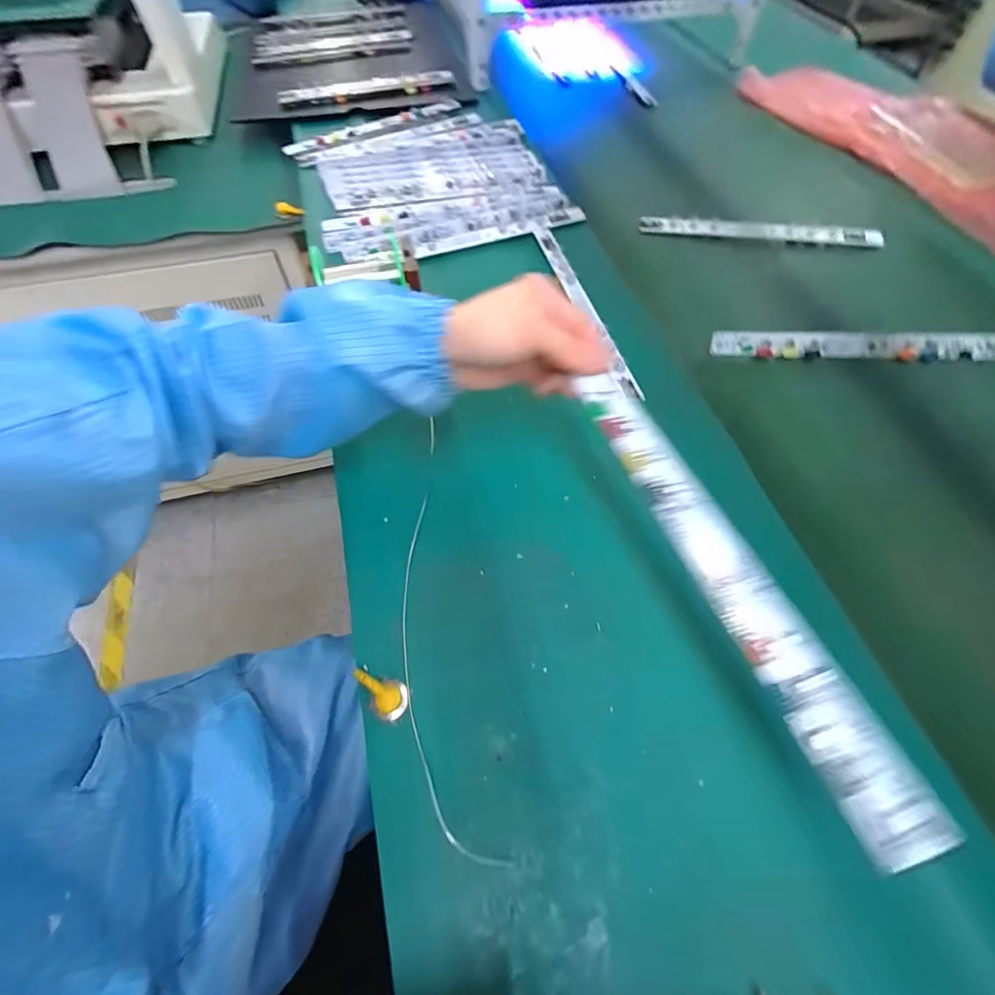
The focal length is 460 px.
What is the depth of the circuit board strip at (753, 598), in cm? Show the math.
Edge pixels: (582, 379), (928, 861)
Physical size ~ 31.8 cm
Size in the image = sqrt((928 - 582)**2 + (861 - 379)**2) = 593 px
Depth = focal length * physical size / size in the image = 460 * 31.8 / 593 = 24.7 cm
